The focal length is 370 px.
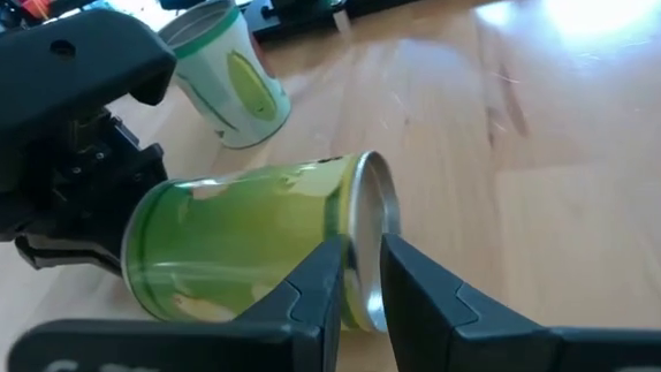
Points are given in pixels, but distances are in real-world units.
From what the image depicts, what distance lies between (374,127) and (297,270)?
18.0 cm

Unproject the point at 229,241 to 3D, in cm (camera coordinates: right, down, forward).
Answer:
(-3.3, 1.8, 12.2)

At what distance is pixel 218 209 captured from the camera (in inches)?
5.08

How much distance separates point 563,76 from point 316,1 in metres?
0.229

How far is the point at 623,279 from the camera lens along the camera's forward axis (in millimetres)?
135

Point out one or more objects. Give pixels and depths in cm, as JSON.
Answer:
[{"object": "green can", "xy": [242, 245], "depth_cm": 12.0}]

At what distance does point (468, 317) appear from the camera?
0.061m

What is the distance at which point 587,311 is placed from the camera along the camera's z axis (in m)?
0.132

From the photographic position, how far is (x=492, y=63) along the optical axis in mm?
241

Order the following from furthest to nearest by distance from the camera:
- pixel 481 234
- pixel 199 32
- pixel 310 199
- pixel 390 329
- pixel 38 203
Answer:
pixel 199 32
pixel 481 234
pixel 38 203
pixel 310 199
pixel 390 329

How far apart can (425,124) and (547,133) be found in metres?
0.066

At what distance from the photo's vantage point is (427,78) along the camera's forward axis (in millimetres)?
259

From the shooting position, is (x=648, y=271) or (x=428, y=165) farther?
(x=428, y=165)

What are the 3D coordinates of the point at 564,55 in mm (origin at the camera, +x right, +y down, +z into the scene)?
(139, -77, 221)

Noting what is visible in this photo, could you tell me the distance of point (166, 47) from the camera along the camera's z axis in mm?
117

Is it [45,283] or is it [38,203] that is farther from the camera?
[45,283]

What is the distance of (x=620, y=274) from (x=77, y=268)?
1.050 feet

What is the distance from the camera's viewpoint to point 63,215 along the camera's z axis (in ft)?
0.456
